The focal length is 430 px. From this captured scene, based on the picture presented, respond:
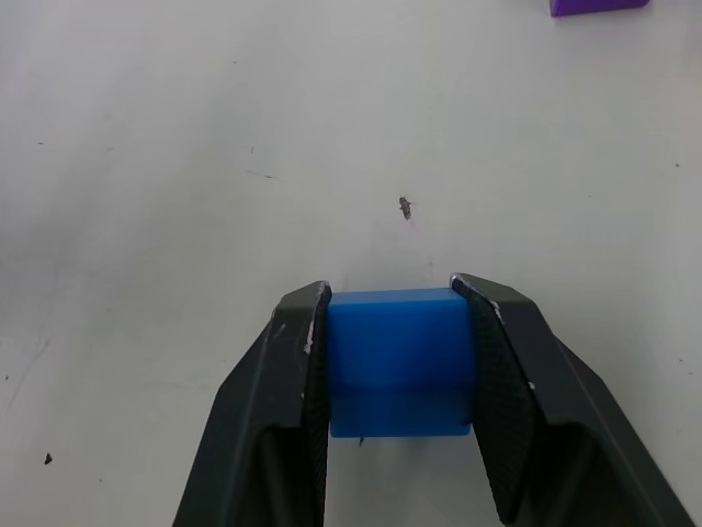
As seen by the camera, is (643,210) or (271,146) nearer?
(643,210)

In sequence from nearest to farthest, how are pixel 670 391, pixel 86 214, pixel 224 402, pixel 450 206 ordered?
pixel 224 402
pixel 670 391
pixel 450 206
pixel 86 214

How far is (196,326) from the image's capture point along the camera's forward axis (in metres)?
0.12

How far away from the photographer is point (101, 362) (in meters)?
0.12

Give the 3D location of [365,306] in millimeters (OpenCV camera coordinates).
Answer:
(3, 9, 82)

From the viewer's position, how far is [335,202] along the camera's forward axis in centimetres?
12.8

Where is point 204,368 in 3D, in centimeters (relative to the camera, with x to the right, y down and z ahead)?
(-3.9, 2.9, 11.6)

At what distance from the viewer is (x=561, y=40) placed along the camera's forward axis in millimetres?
136

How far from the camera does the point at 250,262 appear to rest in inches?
4.93

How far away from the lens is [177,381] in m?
0.12

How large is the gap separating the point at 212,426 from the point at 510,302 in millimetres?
51

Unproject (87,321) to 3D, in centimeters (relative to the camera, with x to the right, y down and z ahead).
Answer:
(-8.1, 1.9, 13.0)

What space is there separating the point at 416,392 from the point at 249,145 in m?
0.10

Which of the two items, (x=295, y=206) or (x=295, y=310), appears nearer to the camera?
(x=295, y=310)

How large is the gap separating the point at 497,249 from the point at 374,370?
0.05m

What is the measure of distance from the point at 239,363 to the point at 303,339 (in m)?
0.01

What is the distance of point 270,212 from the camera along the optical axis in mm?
131

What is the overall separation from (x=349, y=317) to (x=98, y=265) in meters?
0.10

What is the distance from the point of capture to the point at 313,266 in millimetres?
121

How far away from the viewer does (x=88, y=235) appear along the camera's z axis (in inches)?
5.65

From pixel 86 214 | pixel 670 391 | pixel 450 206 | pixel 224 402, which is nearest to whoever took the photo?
pixel 224 402

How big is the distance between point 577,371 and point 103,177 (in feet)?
0.52

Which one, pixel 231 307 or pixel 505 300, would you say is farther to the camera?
pixel 231 307
